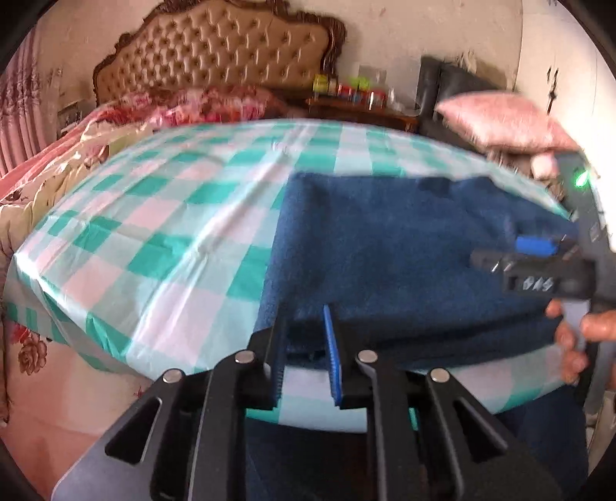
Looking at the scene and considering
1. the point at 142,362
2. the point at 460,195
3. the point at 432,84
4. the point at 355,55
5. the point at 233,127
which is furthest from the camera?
the point at 355,55

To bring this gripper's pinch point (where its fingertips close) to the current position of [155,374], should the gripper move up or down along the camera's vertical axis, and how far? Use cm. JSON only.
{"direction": "down", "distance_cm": 4.2}

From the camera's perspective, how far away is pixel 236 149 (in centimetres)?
38.3

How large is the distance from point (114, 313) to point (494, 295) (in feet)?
1.002

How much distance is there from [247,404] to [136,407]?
0.036m

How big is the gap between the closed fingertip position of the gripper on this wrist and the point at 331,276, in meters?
0.038

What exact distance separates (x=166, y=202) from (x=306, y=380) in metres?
0.250

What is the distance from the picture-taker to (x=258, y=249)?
196 mm

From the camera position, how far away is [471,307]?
13.7 centimetres

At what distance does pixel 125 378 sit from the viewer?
112 mm

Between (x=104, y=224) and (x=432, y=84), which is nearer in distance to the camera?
(x=104, y=224)

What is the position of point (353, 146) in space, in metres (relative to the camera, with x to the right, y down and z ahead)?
(0.088, -0.204, 0.410)

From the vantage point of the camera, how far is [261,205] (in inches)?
9.59

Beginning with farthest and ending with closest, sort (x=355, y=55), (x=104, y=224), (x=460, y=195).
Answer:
(x=355, y=55), (x=460, y=195), (x=104, y=224)

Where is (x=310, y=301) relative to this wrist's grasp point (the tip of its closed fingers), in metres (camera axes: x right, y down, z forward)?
(0.002, -0.006, 0.011)

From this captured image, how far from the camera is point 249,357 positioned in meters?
0.073

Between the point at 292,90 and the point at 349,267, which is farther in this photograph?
the point at 292,90

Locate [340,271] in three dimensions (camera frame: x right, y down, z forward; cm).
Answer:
(2.3, 1.1, 16.2)

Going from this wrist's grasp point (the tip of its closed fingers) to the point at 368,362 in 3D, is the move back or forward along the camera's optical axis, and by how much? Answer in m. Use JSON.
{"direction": "back", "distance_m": 0.060}

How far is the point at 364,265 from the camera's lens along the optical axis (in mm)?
168

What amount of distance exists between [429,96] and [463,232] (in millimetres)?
1245

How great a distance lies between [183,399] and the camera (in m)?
0.056

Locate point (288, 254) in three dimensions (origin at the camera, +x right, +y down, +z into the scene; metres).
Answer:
(-0.013, 0.000, 0.168)

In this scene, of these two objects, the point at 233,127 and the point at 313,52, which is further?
the point at 313,52

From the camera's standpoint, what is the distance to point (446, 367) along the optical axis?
0.383 ft

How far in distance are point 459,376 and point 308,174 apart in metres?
0.236

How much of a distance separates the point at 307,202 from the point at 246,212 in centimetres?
6.5
